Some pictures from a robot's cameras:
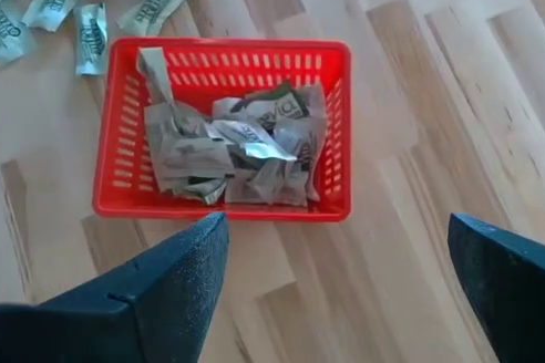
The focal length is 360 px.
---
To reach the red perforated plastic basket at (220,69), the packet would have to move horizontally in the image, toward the right.
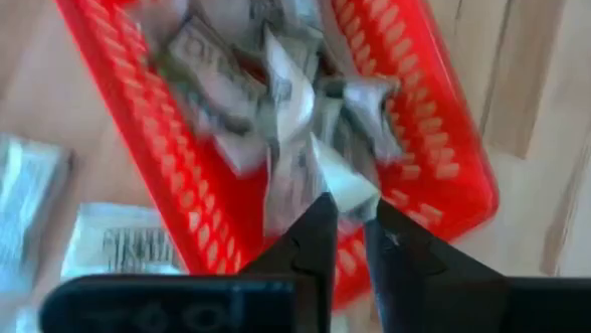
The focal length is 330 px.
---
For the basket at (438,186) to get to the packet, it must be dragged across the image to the left.
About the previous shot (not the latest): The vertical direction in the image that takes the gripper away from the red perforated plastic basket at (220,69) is down.
